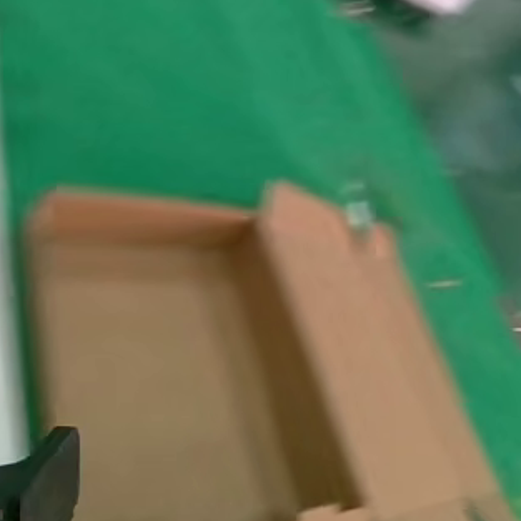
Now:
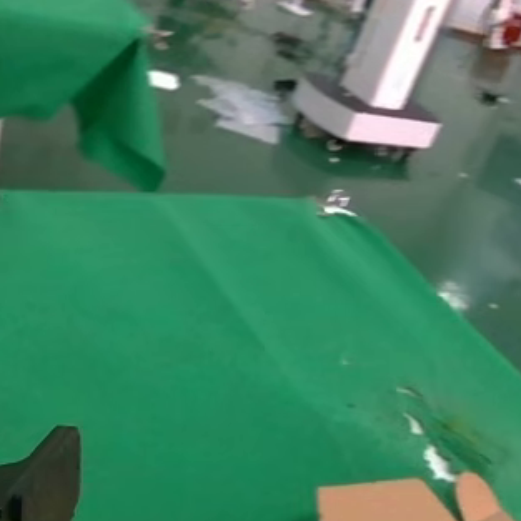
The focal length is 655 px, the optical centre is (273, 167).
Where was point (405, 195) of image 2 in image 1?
[411, 52]
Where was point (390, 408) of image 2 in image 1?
[341, 166]
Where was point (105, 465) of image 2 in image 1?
[122, 114]
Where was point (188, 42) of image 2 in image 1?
out of view
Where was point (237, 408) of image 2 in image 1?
[226, 119]
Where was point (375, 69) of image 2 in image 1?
out of view
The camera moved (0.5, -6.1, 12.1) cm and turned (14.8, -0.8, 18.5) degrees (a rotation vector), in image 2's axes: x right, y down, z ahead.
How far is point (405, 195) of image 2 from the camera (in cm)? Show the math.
Same point in image 1: (411, 52)
Lens distortion: small
Without the rotation = (411, 52) rotated by (-14.8, 0.8, -18.5) degrees = (402, 181)
Parallax in y = 181 - 195 = -14 px
Pixels from centre = 181 - 167 = 14 px
Depth = (focal length × move down - pixels from centre × move ahead) / parallax = (655 × (-6.1) - 14 × 12.1) / (-14) = (-3995.5 - 169.4) / (-14) = -4164.9 / (-14) = 297.5 cm
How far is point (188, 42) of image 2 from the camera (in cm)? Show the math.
Same point in image 1: out of view, so can't triangulate
Depth ≈ 402.4 cm
